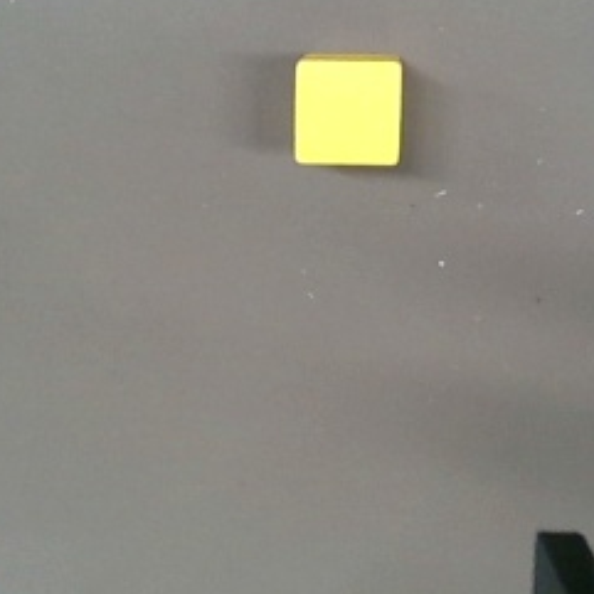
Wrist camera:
Judging by the image, how wide do you think the yellow block at column 346, row 92 is in cm? Digits only. -> 4.9
